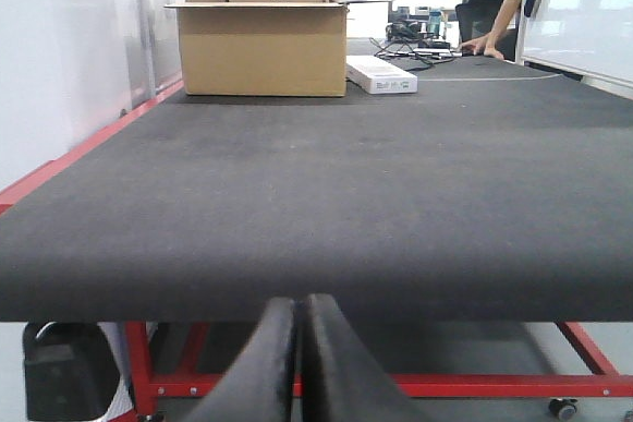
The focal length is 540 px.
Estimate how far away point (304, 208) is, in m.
0.69
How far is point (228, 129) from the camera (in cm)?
96.3
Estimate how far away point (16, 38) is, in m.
1.00
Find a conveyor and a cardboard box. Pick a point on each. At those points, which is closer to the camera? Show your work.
Conveyor: pixel (348, 178), depth ≈ 79.5 cm
Cardboard box: pixel (262, 46), depth ≈ 110.0 cm
Comparison: 79.5 < 110.0
Closer to the camera: conveyor
